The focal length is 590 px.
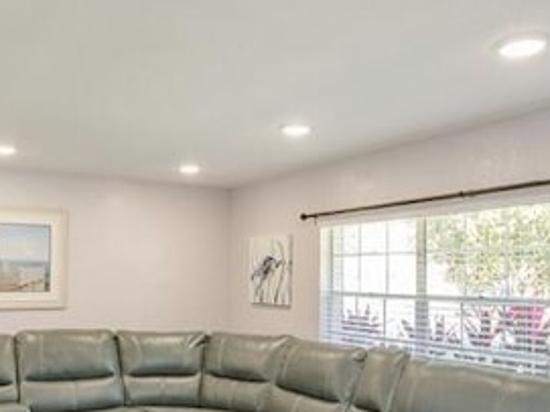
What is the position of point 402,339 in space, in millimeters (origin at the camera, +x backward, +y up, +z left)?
(-3852, -888, -821)

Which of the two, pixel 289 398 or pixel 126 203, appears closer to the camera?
pixel 289 398

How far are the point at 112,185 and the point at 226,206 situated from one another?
1129 mm

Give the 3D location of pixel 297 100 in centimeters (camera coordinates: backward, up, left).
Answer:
(-293, 49, -9)

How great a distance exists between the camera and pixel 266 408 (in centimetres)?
395

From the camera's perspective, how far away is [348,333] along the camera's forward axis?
4.29 metres

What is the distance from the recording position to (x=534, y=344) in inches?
122

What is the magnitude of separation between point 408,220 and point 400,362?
0.98 m

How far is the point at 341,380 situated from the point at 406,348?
0.53 metres

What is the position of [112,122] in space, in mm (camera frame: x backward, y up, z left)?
(-3260, 447, 907)

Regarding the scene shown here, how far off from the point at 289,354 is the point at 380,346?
0.62 m

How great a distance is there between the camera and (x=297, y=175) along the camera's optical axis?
4.81 meters

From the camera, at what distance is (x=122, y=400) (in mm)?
4164

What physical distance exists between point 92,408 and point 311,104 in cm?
264

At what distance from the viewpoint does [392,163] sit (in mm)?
3964

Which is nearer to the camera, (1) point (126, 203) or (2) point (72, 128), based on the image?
(2) point (72, 128)

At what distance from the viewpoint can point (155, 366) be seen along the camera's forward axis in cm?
439

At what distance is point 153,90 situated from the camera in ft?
8.94

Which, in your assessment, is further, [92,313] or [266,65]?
[92,313]

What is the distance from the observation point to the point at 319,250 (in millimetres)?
4511

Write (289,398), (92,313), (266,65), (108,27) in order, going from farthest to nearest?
(92,313) > (289,398) > (266,65) > (108,27)

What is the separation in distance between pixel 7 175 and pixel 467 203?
11.0 ft

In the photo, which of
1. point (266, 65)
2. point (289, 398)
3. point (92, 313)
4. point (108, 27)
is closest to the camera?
point (108, 27)
